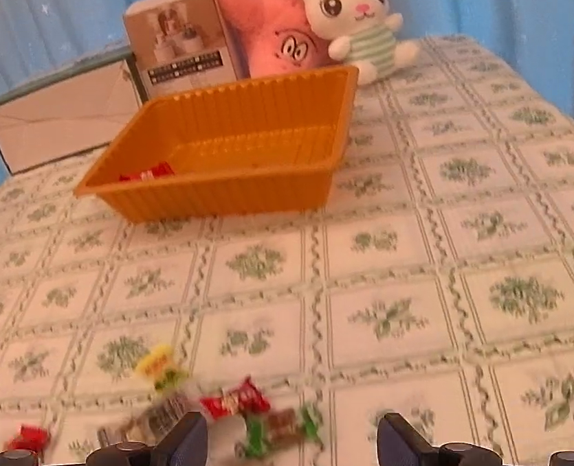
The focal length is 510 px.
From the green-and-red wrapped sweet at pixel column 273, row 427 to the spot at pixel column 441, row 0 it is 79.5cm.
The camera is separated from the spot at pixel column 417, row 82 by 66.8cm.
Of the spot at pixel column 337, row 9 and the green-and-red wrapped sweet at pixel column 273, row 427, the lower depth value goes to the green-and-red wrapped sweet at pixel column 273, row 427.
